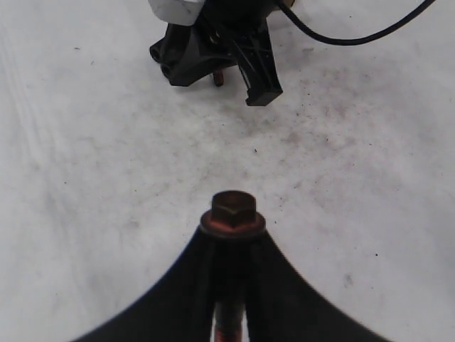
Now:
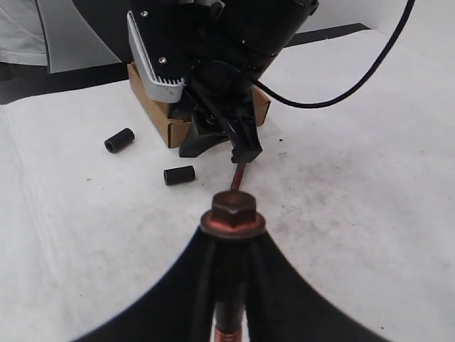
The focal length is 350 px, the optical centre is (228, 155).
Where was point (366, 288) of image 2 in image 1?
[368, 214]
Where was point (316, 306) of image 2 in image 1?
on the gripper
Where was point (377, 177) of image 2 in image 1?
[407, 94]
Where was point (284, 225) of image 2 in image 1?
[295, 136]
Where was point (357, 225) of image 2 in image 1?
[373, 146]
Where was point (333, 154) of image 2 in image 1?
[365, 59]
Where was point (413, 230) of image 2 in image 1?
[432, 159]
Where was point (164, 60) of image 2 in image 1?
out of view
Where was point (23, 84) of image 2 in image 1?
out of view
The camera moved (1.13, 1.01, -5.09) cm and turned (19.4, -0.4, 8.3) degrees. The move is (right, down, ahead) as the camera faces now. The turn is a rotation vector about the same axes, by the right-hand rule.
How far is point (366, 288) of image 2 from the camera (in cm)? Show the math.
Match in image 1: (368, 214)
Lens distortion: small
Without the rotation = (368, 214) rotated by (-19.4, 0.4, -8.3) degrees = (404, 324)
Disparity in x = 404 - 366 = 38 px
Pixels from centre = 404 - 228 = 176 px
Depth = (focal length · move right - pixels from centre · move ahead) / disparity = (350 · 1.13 - 176 · (-5.09)) / 38 = (395.5 - (-895.84)) / 38 = 1291.34 / 38 = 34.0 cm
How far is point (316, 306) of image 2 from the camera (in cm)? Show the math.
Match in image 1: it moves with the camera, so can't triangulate
Depth ≈ 7.2 cm
